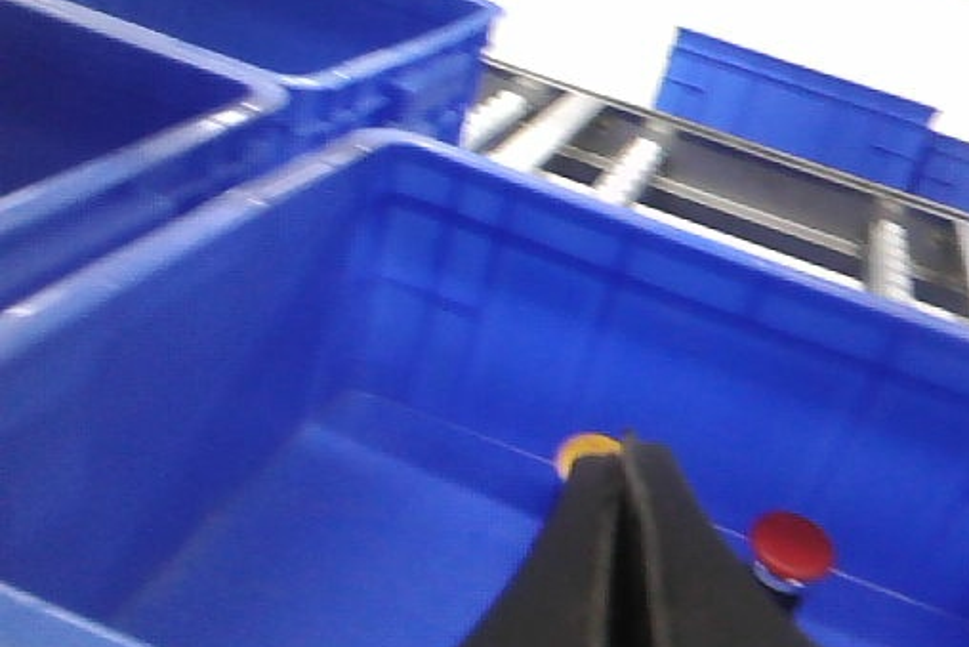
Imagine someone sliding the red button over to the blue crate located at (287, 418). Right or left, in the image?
Left.
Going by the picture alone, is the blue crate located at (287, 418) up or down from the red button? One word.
Up.
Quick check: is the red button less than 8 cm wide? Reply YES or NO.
YES.
